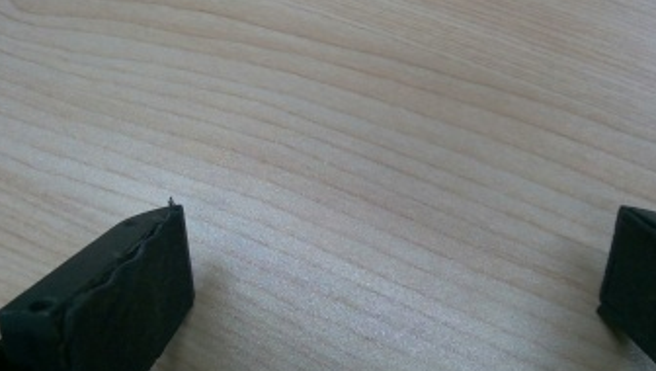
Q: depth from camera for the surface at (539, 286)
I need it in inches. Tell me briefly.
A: The surface at (539, 286) lies at roughly 3.7 inches from the camera.
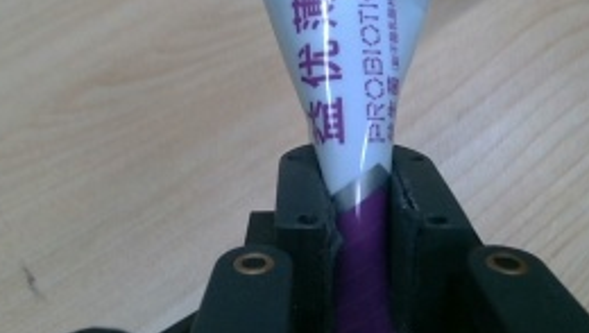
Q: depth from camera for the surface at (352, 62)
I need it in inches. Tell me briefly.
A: The surface at (352, 62) lies at roughly 3.4 inches from the camera.
